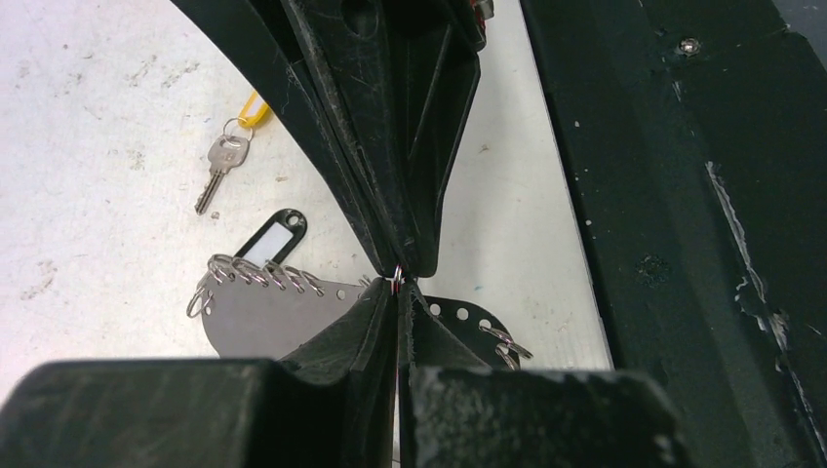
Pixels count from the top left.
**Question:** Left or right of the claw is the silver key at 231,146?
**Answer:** Left, I think.

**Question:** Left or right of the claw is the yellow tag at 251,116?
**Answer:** Left, I think.

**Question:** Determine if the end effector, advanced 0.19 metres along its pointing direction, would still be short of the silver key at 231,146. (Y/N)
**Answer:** N

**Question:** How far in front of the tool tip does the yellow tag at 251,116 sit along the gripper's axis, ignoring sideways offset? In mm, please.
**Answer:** 141 millimetres along the approach axis.

